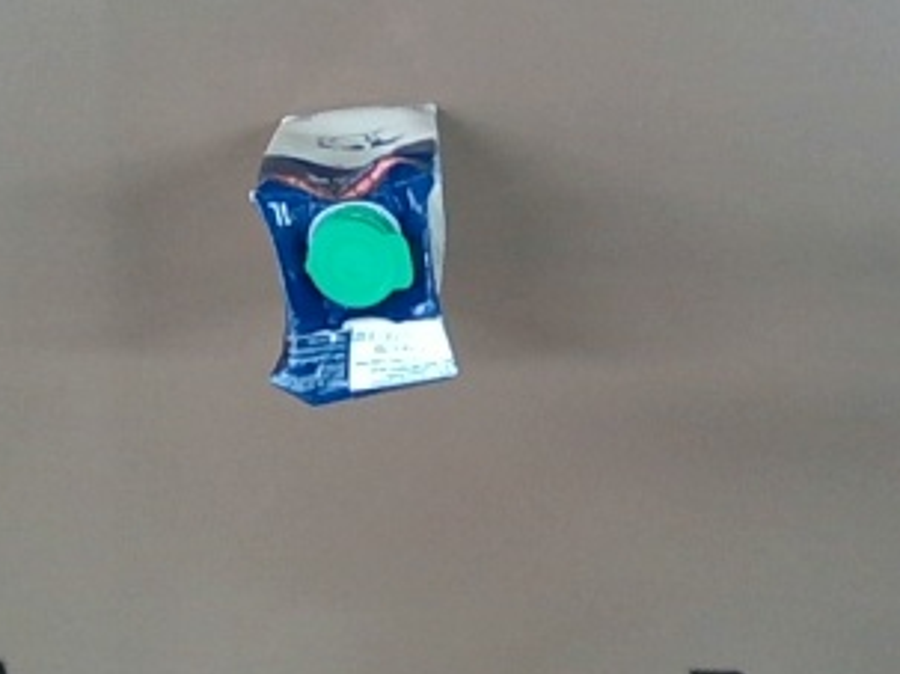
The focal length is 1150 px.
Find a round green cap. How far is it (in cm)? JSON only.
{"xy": [357, 262], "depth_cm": 38.2}
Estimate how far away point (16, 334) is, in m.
0.577
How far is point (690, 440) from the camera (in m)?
0.601
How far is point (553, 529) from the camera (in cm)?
61.3
